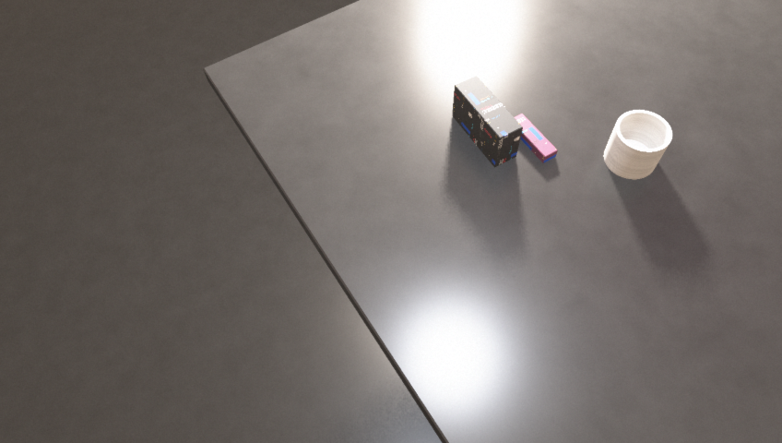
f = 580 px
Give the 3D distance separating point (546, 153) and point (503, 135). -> roughly 7.5 cm
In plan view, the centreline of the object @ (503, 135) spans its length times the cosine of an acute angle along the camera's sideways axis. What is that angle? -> roughly 61°
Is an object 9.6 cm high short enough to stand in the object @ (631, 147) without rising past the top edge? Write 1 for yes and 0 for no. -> 0
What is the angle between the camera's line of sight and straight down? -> roughly 32°
